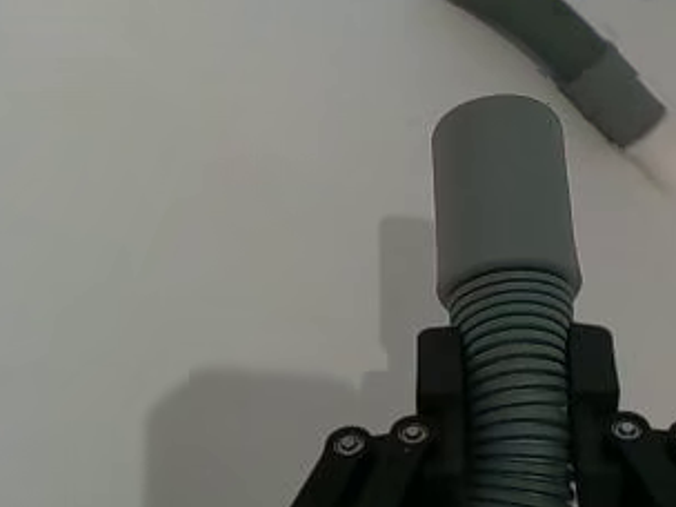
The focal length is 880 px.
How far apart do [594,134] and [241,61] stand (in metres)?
0.176

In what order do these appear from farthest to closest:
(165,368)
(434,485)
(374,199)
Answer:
(374,199) > (165,368) > (434,485)

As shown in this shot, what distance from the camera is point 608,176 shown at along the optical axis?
0.355 meters

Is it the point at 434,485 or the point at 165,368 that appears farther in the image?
the point at 165,368

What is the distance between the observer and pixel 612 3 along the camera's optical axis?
16.31 inches

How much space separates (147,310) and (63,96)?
56mm

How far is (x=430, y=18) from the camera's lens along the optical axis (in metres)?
0.320

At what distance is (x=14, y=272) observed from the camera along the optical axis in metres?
0.184

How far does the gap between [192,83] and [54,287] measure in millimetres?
77

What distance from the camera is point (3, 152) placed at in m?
0.197

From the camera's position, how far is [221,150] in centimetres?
23.4

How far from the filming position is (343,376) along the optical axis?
21.8 centimetres

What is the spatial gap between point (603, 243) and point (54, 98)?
206mm

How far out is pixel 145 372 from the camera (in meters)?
0.188

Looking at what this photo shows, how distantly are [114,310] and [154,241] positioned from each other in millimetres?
22

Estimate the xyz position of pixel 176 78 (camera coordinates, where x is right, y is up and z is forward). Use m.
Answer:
(-0.041, 0.046, 0.238)

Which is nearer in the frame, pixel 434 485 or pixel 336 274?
pixel 434 485

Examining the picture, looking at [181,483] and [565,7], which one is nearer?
[181,483]

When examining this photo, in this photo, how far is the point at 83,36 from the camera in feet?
0.745

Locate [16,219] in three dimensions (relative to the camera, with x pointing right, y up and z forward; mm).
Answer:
(-65, 7, 191)

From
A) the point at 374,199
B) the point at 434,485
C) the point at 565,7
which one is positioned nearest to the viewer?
the point at 434,485

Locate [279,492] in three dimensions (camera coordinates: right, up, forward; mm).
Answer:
(-12, -51, 190)

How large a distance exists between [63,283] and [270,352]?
48 mm
